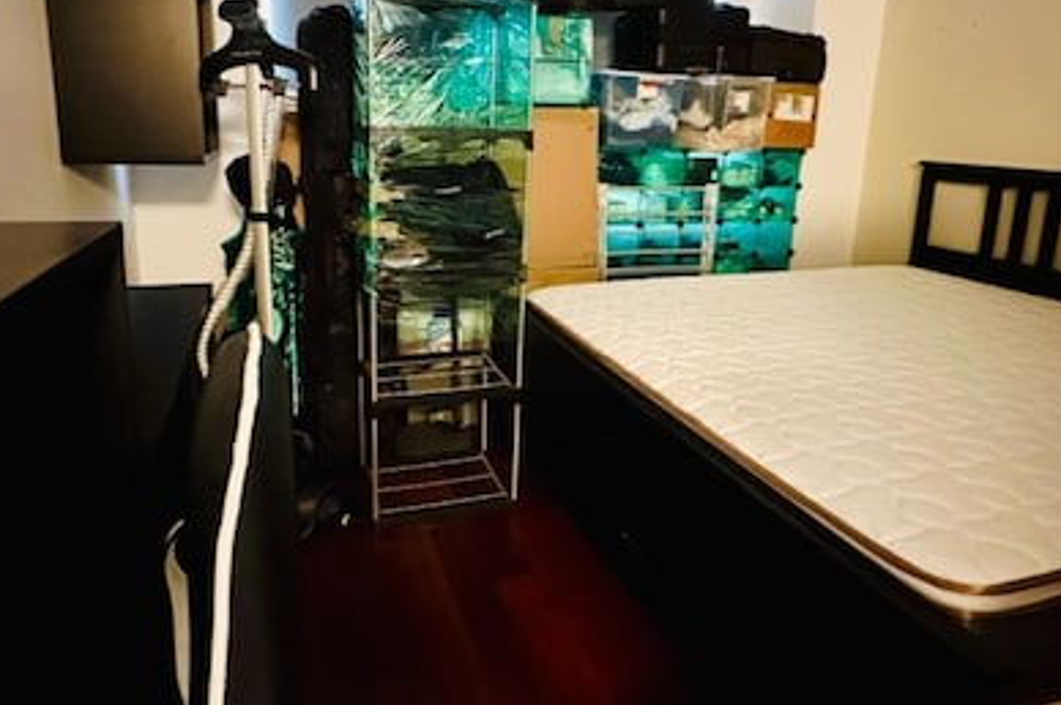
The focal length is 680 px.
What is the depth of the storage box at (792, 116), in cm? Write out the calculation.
Edge pixels: (796, 83), (788, 149)
Real size ≈ 28.6 cm
Size in pixels = √((796 - 788)² + (149 - 83)²) = 66 px
Distance = focal length × real size / size in pixels = 680 × 28.6 / 66 = 294.7 cm
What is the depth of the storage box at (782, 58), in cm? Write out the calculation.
Edge pixels: (747, 48), (828, 62)
Real size ≈ 34.1 cm
Size in pixels = √((828 - 747)² + (62 - 48)²) = 82 px
Distance = focal length × real size / size in pixels = 680 × 34.1 / 82 = 282.8 cm
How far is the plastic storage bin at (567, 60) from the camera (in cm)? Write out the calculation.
Edge pixels: (563, 15), (563, 106)
Real size ≈ 34.8 cm
Size in pixels = 106 - 15 = 91 px
Distance = focal length × real size / size in pixels = 680 × 34.8 / 91 = 260.0 cm
